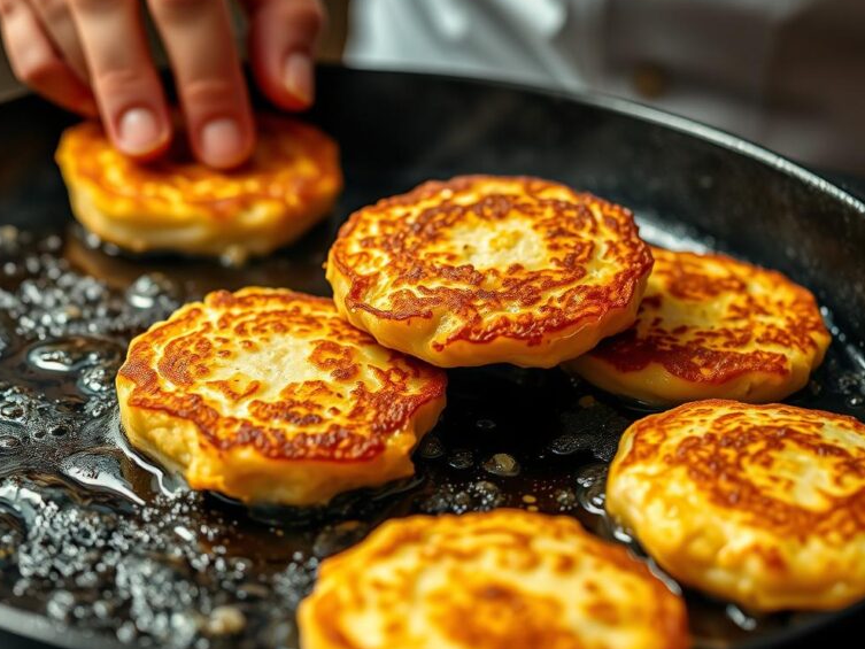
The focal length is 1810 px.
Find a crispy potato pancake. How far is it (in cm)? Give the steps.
Pixel: (276, 399)
Opposite edges: (115, 379), (435, 419)
Apparent span = sqrt((435 - 115)^2 + (419 - 379)^2) = 322 px
Actual span: about 7.9 cm
Depth = focal length * actual span / apparent span = 1810 * 7.9 / 322 = 44.4 cm
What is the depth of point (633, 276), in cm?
45.9
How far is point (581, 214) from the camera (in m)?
0.49
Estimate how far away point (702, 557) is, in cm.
40.0
